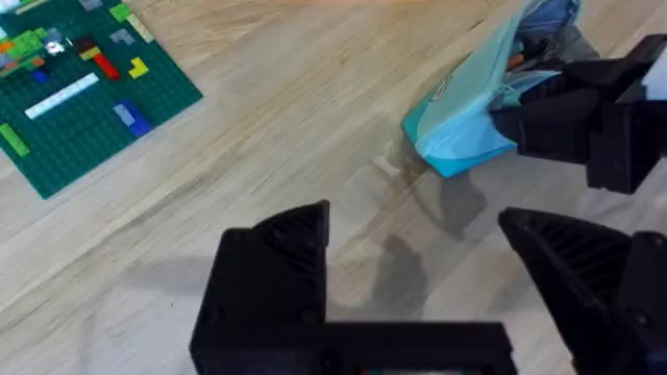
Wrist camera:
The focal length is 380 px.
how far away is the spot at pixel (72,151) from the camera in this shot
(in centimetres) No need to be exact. 33 cm
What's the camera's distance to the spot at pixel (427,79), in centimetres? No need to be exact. 42 cm
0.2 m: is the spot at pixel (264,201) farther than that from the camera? yes
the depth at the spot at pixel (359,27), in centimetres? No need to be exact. 43 cm
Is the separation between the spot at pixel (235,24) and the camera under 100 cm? yes
